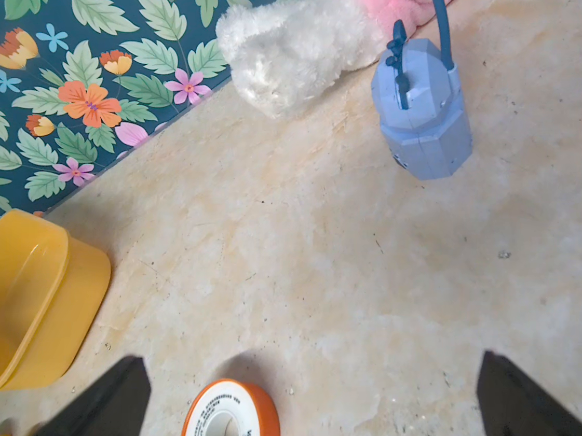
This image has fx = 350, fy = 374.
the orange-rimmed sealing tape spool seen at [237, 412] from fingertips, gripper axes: Left: 0.047 m, down: 0.163 m, forward: 0.089 m.
